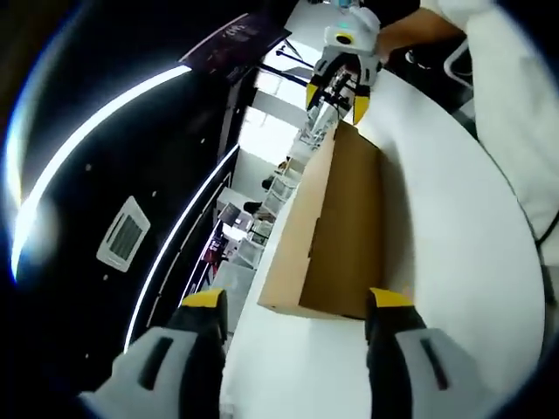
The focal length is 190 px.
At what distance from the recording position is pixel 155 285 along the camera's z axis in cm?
344.1

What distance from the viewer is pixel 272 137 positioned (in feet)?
16.96

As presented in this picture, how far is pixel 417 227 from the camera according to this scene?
0.16 meters

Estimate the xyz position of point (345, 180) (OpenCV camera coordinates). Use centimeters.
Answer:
(6.4, -3.8, 21.4)

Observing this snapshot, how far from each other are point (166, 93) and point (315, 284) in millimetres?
2996

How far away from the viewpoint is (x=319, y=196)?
202 millimetres

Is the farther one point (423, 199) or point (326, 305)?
point (423, 199)

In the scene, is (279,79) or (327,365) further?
(279,79)

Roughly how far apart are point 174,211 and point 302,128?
3862 mm

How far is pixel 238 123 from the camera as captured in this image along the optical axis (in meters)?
4.93

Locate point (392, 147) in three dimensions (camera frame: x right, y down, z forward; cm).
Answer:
(17.0, -10.9, 26.7)

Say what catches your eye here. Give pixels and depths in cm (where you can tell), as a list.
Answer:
- long brown cardboard shoe box [336, 219]: 18.0 cm
- white table [453, 226]

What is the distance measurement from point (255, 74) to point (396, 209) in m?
5.50

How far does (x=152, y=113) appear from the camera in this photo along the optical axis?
1.70 metres

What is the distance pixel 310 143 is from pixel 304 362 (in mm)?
4918

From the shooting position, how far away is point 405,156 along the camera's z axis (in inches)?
8.78

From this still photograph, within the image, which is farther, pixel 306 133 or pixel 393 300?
pixel 306 133

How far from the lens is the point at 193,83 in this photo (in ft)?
7.18
